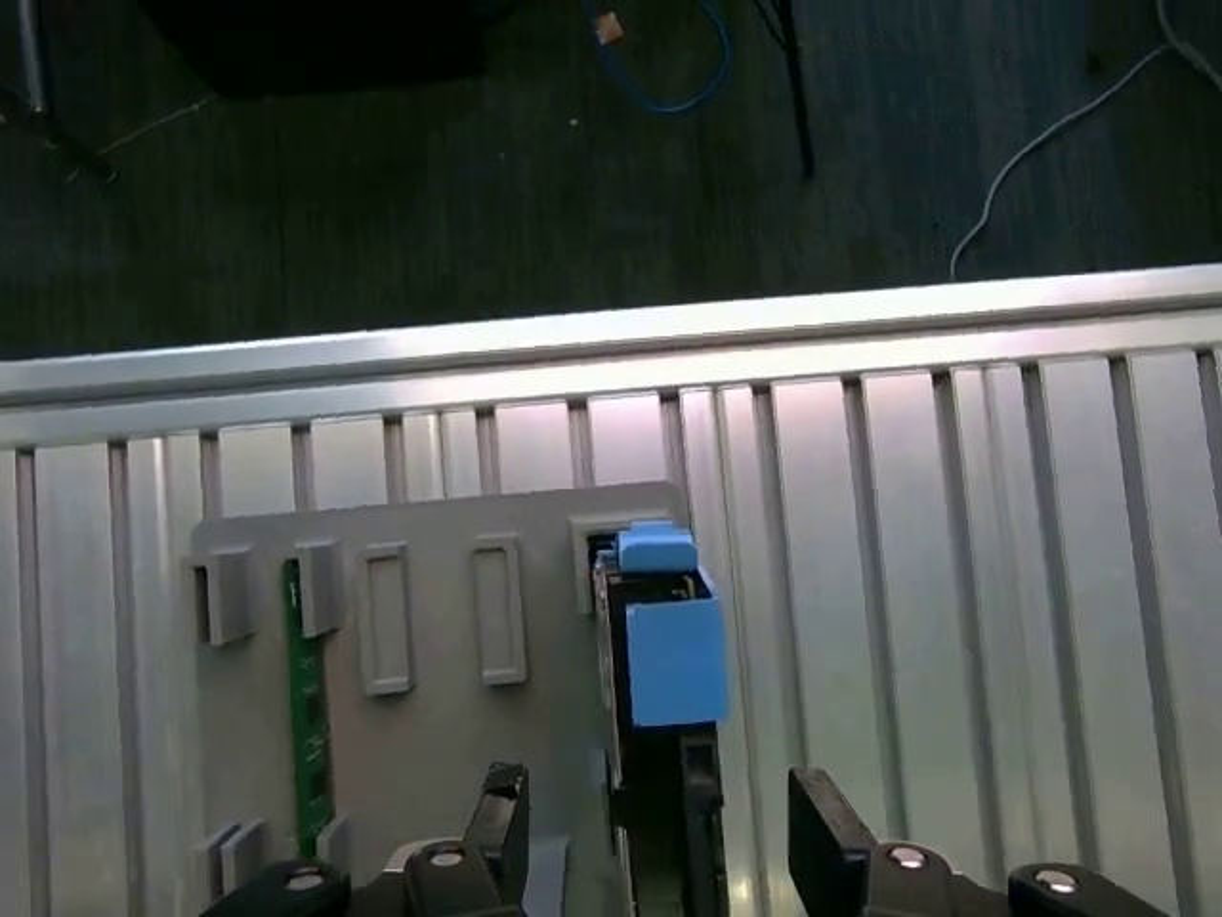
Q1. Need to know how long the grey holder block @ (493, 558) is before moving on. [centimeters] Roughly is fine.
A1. I'd guess 6 cm.

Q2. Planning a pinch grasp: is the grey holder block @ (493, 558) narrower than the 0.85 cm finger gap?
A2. No.

